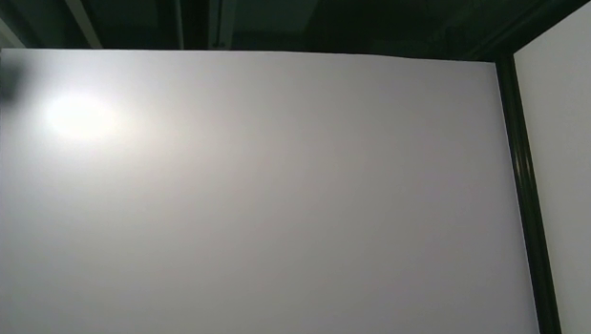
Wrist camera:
1. Work out how far the spot at (460,189) is from the camera's viewpoint. No need to be exact. Answer in a sentence.
The range from the camera to the spot at (460,189) is 849 mm.
2. The spot at (68,22) to the spot at (389,124), how far? No need to be exact. Answer in a sentence.
Taking depth into account, the spot at (68,22) and the spot at (389,124) are 2000 mm apart.
3. What is the depth value of the spot at (202,203)? No need to be exact. Answer in a sentence.
The distance from the camera to the spot at (202,203) is 737 mm.
4. Quick check: how far is the spot at (277,201) from the spot at (404,195)? No need to be exact. Answer in a sentence.
The real-world distance between the spot at (277,201) and the spot at (404,195) is approximately 257 mm.
5. How far into the scene is the spot at (68,22), counting from the camera? No need to be exact. Answer in a sentence.
From the viewpoint of this photo, the spot at (68,22) is 2166 mm away.
